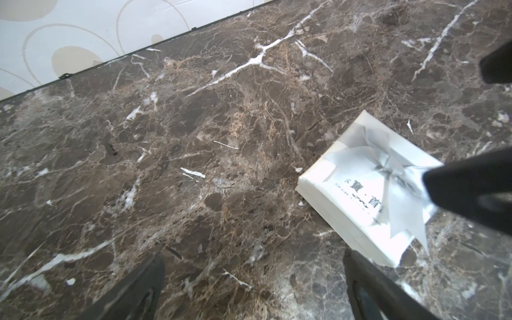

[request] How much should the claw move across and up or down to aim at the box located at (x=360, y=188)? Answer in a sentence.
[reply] To center the box located at (x=360, y=188) on the tool axis, the gripper moves 7.7 cm right and 1.1 cm up.
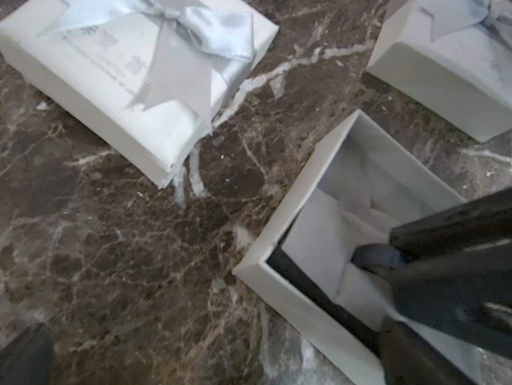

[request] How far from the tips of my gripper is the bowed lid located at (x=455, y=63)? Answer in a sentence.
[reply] Measured at the fingertips, my distance to the bowed lid located at (x=455, y=63) is 16.4 cm.
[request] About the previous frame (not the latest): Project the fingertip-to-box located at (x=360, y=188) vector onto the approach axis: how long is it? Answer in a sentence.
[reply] The box located at (x=360, y=188) lies ahead of the gripper tips, along the gripper axis, by 4.5 cm.
